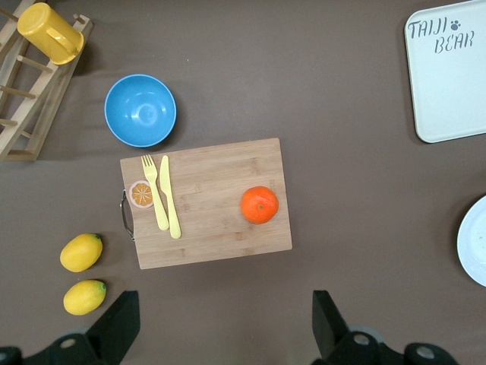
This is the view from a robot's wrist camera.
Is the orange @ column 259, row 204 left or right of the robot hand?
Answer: right
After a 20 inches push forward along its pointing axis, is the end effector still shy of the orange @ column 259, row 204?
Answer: No.
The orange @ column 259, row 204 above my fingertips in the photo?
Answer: Yes.
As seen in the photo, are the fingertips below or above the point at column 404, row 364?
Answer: Above.
